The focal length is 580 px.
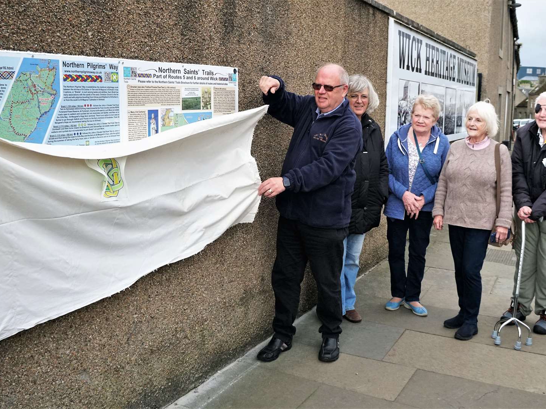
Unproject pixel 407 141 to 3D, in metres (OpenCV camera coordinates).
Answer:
(1.18, -0.55, 5.04)

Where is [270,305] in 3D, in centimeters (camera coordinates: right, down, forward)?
(-2, 80, 455)

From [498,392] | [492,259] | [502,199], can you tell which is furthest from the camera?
[492,259]

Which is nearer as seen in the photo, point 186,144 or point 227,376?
point 186,144

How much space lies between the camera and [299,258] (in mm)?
4140

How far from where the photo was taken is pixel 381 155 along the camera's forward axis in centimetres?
489

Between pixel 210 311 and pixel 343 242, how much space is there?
128 cm

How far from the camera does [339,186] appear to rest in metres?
3.89

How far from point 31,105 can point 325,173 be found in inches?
71.5

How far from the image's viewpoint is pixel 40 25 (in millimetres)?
2520

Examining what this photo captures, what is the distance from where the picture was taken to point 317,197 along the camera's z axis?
3.84 m

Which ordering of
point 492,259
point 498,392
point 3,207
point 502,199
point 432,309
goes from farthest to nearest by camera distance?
point 492,259
point 432,309
point 502,199
point 498,392
point 3,207

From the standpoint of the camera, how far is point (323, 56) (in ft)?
16.8

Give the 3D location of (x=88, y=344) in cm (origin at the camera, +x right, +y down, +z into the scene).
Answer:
(-94, 71, 294)

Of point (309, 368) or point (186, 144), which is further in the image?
point (309, 368)

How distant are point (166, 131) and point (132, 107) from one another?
279 millimetres

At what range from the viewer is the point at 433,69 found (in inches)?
335

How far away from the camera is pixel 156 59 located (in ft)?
10.4

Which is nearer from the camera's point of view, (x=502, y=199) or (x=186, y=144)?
(x=186, y=144)

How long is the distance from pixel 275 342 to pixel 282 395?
24.2 inches

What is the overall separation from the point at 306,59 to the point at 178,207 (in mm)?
2118

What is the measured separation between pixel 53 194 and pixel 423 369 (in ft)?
9.34

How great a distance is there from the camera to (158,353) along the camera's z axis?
3.42 m
